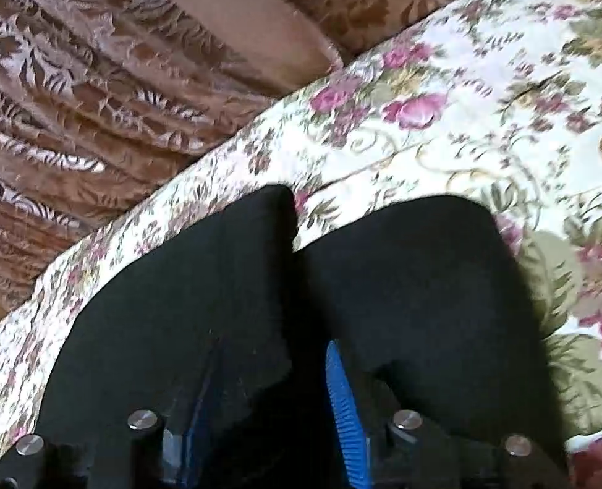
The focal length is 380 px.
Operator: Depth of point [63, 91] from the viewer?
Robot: 50.0 centimeters or so.
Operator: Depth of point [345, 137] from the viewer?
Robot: 37.2 centimeters or so.
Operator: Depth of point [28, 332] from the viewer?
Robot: 69.3 centimeters or so.
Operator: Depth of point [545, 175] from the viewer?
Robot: 20.2 centimeters or so.
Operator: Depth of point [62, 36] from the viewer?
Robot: 44.0 centimeters or so.
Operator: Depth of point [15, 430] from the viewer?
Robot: 44.8 centimeters or so.
